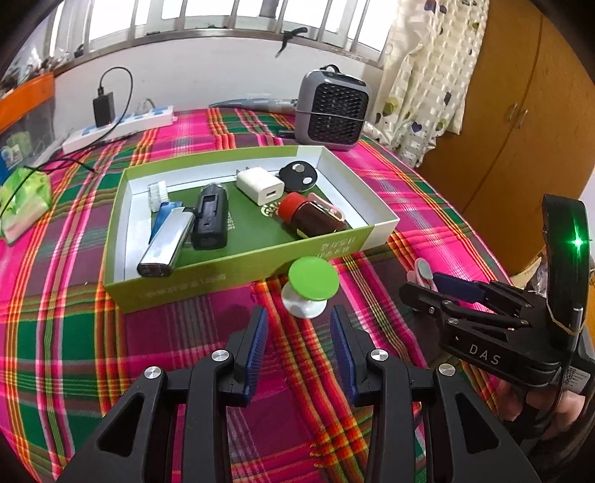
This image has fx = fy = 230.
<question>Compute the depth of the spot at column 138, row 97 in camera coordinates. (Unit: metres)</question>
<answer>0.393 m</answer>
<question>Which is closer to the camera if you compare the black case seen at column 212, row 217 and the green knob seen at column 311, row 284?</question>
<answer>The green knob</answer>
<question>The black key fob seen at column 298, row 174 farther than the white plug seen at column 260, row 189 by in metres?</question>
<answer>0.035 m</answer>
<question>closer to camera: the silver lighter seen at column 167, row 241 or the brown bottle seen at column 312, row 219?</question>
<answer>The silver lighter</answer>
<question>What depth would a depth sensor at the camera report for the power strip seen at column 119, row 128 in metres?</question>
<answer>0.283 m</answer>
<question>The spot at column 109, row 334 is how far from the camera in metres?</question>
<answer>0.110 m</answer>
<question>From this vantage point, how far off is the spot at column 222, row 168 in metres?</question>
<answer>0.232 m</answer>
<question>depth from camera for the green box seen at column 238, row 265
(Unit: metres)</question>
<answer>0.140 m</answer>
